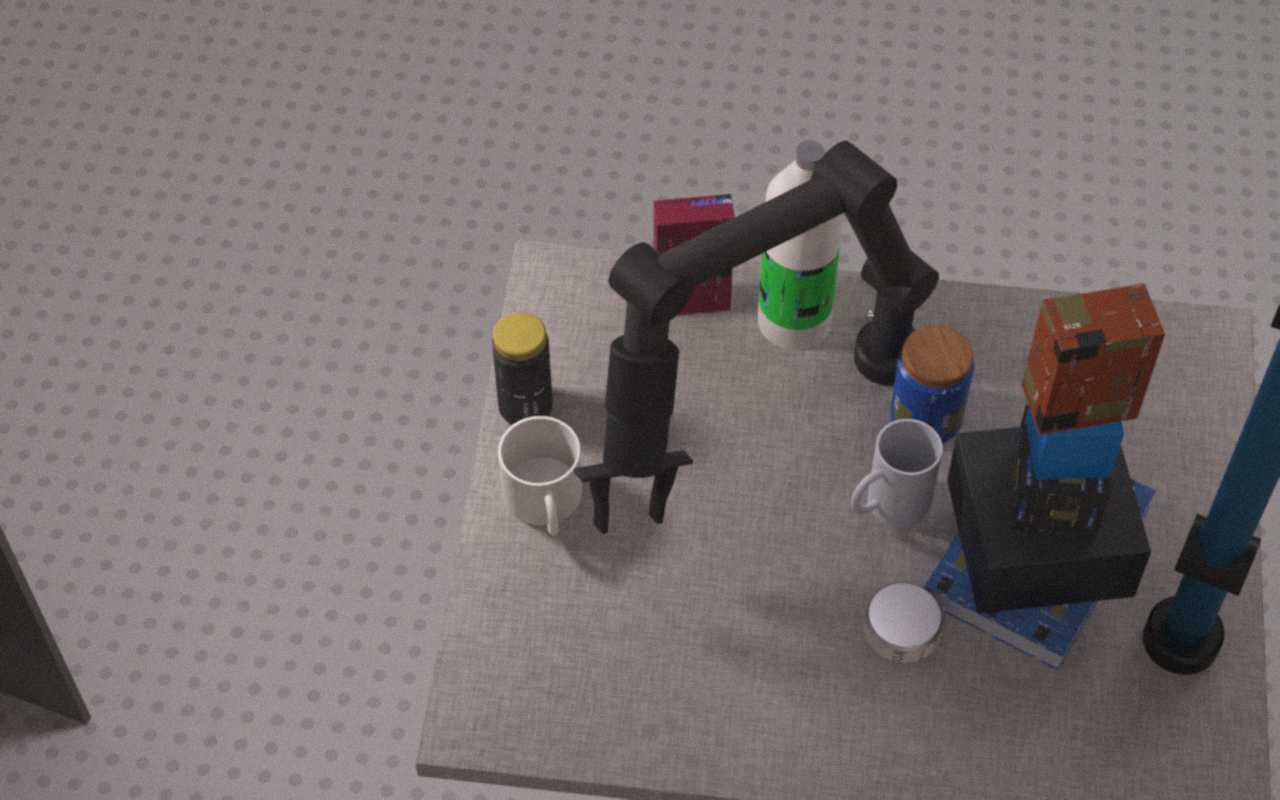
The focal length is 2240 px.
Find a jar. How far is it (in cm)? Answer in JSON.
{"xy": [522, 367], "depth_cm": 247.8}
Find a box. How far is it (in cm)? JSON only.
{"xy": [1033, 555], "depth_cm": 233.9}
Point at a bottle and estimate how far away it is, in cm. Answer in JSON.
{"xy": [799, 268], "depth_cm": 251.3}
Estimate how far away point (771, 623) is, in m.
2.443
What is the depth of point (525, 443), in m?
2.525
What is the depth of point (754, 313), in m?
2.675
